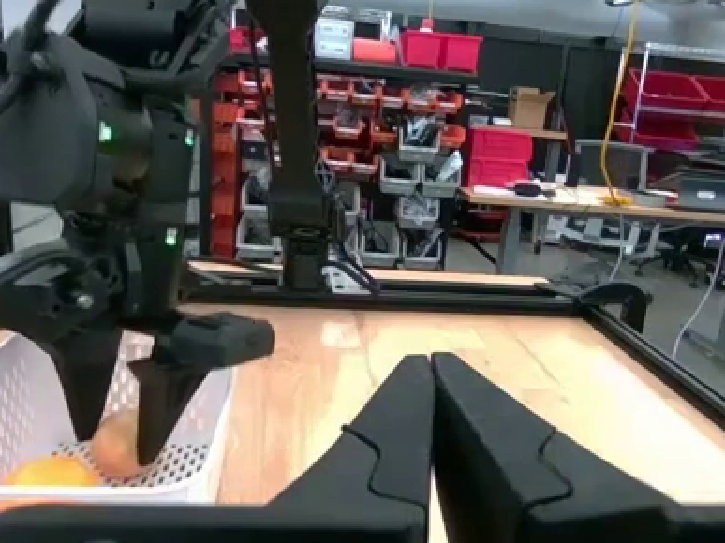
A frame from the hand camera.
Measured at the fingertips, my distance to the basket @ <4, 431> is 0.357 metres.
